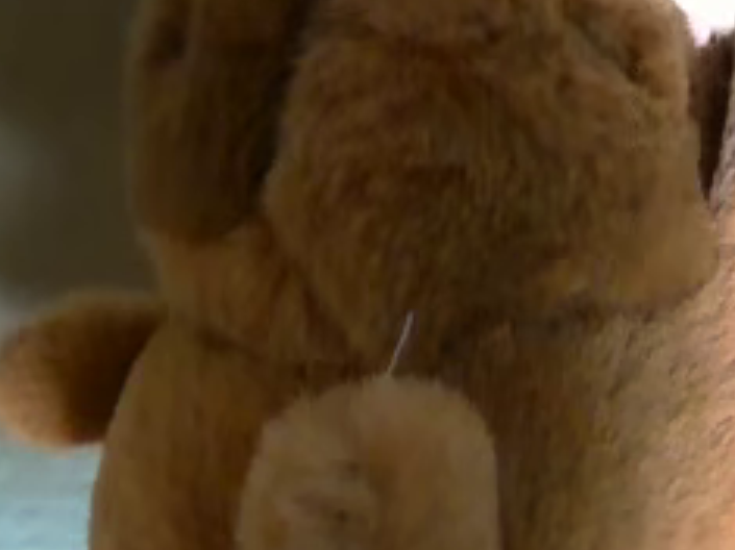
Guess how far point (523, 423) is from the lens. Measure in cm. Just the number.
8.4
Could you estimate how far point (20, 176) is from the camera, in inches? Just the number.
7.1
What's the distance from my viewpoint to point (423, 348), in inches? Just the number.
3.4
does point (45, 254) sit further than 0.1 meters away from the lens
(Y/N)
Y
